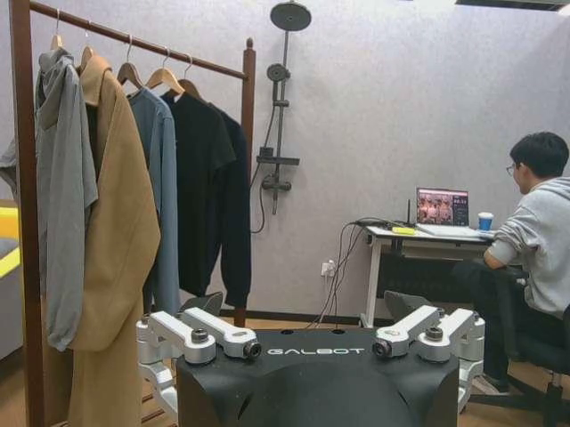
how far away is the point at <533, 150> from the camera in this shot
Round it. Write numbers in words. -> Five feet.
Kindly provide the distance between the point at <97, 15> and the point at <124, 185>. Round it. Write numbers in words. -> Seven feet.
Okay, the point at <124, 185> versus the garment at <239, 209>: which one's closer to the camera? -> The point at <124, 185>.
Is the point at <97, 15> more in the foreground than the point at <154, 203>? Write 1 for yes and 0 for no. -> 0
